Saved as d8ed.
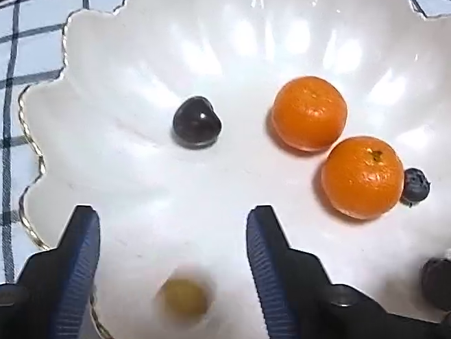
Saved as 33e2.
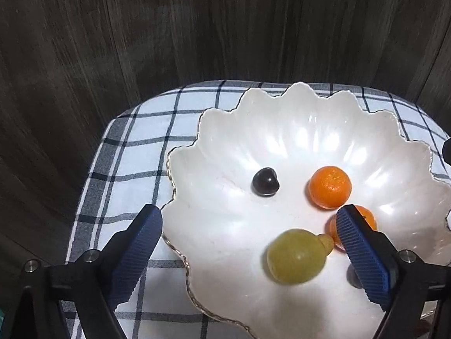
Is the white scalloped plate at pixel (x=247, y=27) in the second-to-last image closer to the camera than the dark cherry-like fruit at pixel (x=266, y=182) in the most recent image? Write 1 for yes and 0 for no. 0
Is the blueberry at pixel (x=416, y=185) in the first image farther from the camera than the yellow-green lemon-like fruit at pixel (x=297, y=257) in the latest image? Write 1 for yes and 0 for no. 1
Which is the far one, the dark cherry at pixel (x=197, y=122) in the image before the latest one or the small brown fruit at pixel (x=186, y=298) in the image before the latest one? dark cherry
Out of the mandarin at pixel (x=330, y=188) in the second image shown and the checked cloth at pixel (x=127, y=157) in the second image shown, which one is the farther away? checked cloth
